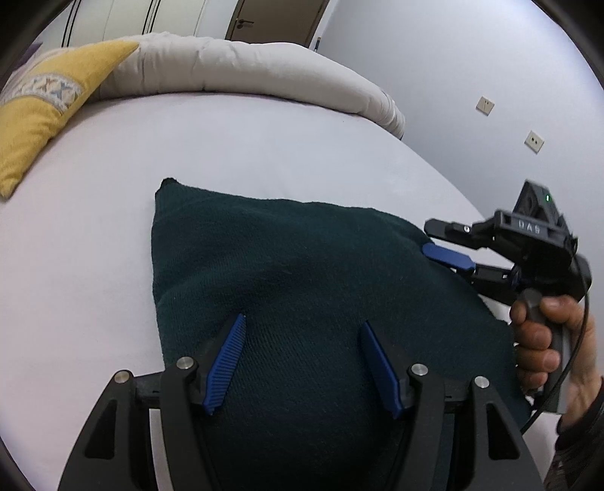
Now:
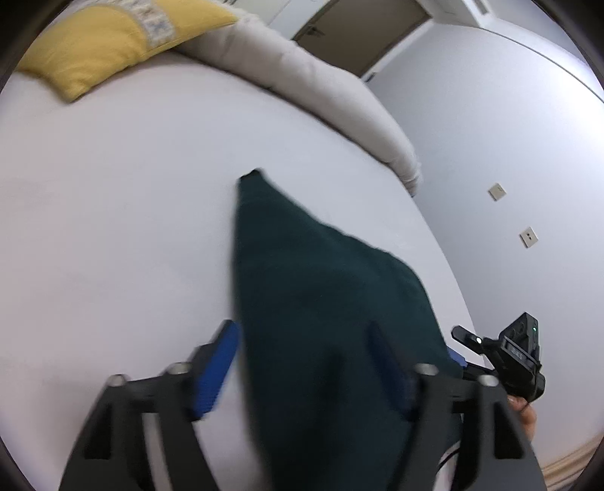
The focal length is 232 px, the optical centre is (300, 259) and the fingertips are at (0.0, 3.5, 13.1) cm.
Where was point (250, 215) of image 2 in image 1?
[165, 233]
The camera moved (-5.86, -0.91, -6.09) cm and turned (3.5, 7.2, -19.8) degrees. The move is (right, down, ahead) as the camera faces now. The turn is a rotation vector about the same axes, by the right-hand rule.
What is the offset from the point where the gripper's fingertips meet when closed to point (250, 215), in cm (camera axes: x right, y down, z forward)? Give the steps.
Match in image 1: (165, 233)
Lens distortion: too large to triangulate
Depth ≈ 19.1 cm
Right of the camera ≈ -4.3 cm
Down from the camera ≈ -3.7 cm
Offset = (right, down, depth) - fingertips = (-4.3, -3.7, 19.1) - (0.0, 3.5, 13.1) = (-4.3, -7.2, 6.0) cm
Between the fingers? no
